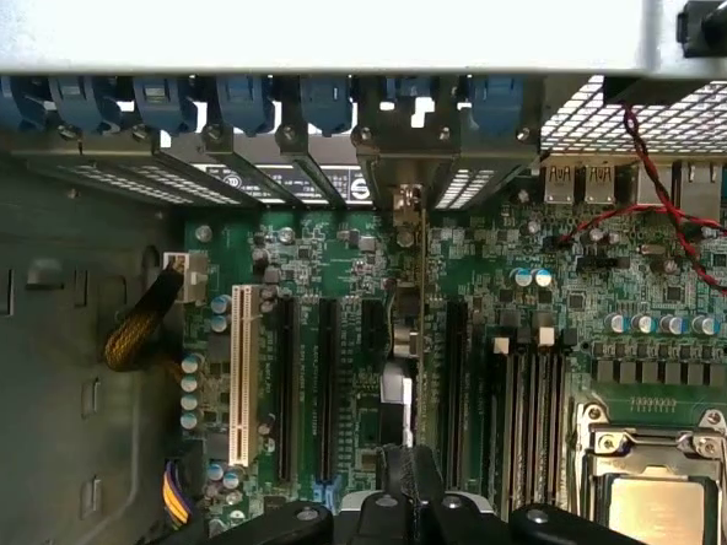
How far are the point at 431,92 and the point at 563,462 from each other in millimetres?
191

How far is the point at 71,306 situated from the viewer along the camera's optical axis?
17.3cm

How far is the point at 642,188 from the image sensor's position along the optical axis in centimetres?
20.2

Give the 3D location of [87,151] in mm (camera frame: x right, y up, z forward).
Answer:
(-76, 33, 134)

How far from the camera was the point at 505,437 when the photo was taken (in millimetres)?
228

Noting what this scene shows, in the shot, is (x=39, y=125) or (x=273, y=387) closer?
(x=39, y=125)

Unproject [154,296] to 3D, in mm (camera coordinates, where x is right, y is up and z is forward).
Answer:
(-80, -9, 184)

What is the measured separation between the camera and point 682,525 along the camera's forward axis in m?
0.220

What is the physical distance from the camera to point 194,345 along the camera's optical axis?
0.798ft

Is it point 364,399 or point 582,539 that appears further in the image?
point 364,399

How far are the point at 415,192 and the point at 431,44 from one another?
89mm

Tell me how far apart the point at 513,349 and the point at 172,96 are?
174 millimetres

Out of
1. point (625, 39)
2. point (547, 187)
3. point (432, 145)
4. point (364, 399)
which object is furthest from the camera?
point (364, 399)

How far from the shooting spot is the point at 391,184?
170 millimetres

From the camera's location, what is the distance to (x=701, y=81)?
0.287 feet

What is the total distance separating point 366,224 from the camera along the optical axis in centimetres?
23.9

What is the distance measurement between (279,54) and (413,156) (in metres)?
0.051

